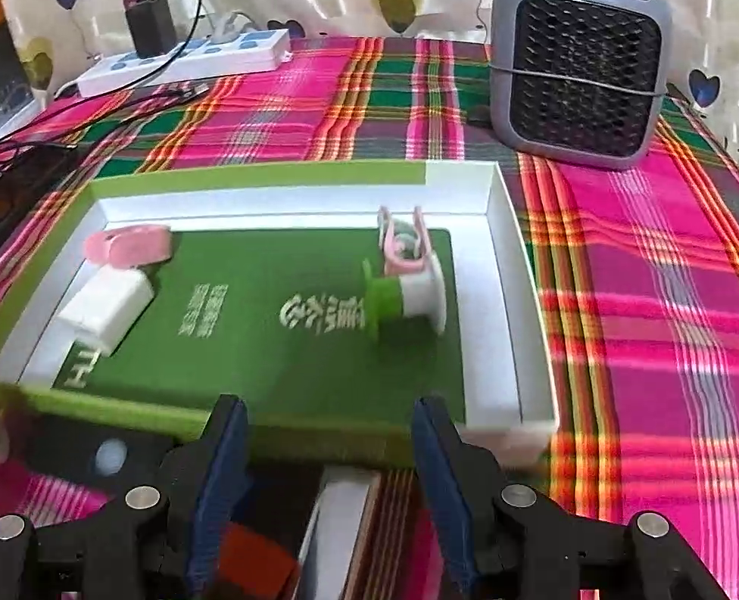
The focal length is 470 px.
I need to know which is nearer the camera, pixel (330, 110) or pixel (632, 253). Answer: pixel (632, 253)
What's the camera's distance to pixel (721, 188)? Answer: about 27.7 centimetres
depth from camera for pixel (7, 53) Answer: about 39.1 centimetres
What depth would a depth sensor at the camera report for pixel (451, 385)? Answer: about 18.3 centimetres
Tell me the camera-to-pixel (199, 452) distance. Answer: about 8.9 centimetres
